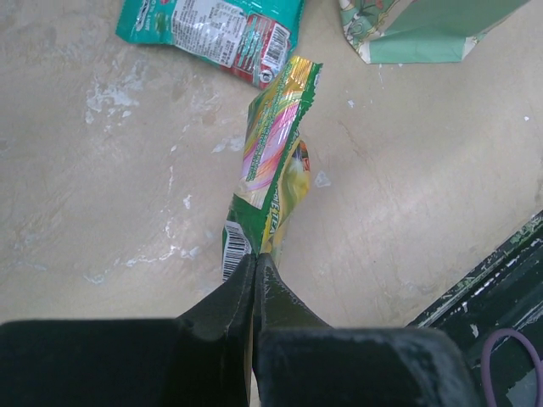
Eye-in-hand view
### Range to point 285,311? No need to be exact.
8 centimetres

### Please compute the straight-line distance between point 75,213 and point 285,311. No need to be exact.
28 centimetres

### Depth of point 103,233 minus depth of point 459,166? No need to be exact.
-6 centimetres

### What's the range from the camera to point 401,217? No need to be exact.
35 centimetres

